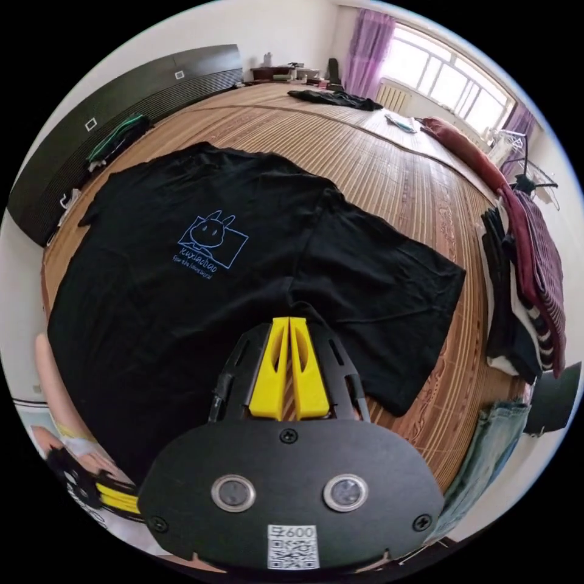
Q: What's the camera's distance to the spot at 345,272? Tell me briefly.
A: 29.5 cm.
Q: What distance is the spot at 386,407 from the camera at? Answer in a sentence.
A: It's roughly 21.9 cm from the lens.
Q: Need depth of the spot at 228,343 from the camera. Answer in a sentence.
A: I'd estimate 25.5 cm.
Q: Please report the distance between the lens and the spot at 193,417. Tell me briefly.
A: 21.6 cm.
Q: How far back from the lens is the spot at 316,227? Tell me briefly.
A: Roughly 32.4 cm.
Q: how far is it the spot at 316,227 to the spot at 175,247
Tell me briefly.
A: Approximately 30.2 cm.
